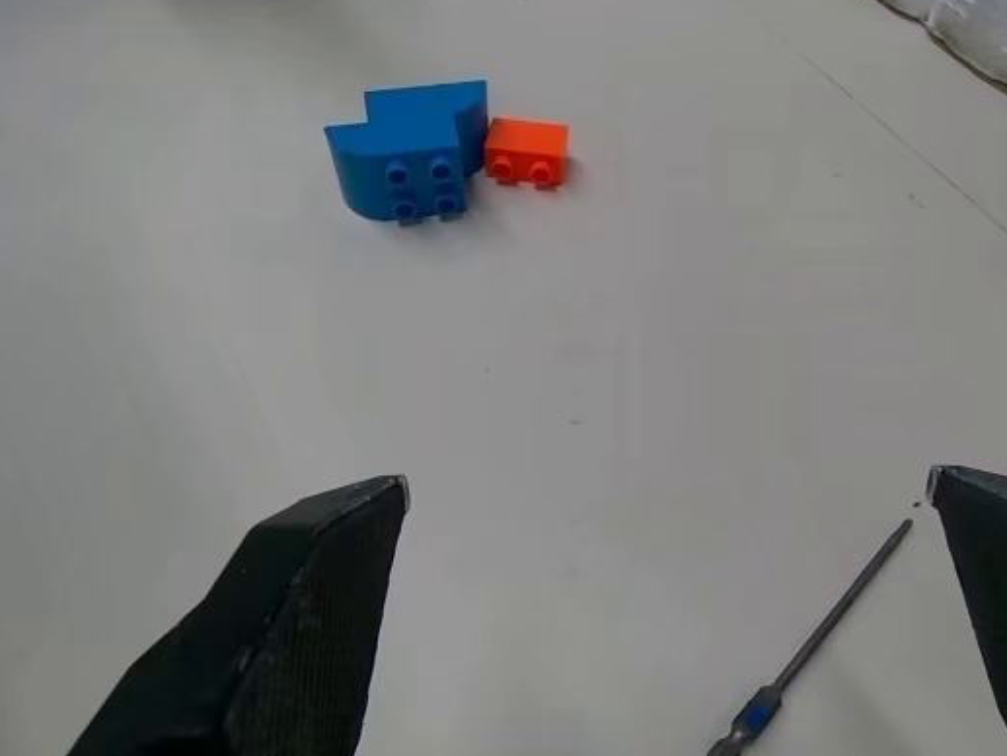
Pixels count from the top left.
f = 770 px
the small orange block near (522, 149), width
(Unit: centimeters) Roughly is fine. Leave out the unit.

3

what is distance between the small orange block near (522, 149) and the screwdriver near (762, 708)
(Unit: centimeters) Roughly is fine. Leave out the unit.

21

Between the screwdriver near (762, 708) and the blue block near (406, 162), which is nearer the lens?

screwdriver

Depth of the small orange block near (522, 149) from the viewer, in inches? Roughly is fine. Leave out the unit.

12

